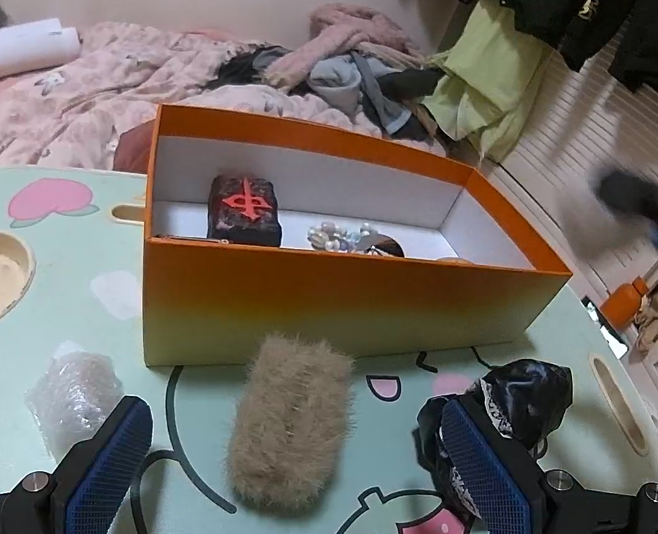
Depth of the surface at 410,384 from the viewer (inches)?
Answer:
Approximately 7.1 in.
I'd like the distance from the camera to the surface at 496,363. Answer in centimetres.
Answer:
21.9 cm.
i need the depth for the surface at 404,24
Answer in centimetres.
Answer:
Somewhere near 112.9 cm.
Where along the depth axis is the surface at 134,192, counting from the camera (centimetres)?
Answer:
The camera is 22.7 cm from the surface at 134,192.
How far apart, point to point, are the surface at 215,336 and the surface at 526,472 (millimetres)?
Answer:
approx 113 mm
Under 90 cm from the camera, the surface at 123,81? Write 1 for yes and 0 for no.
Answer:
1
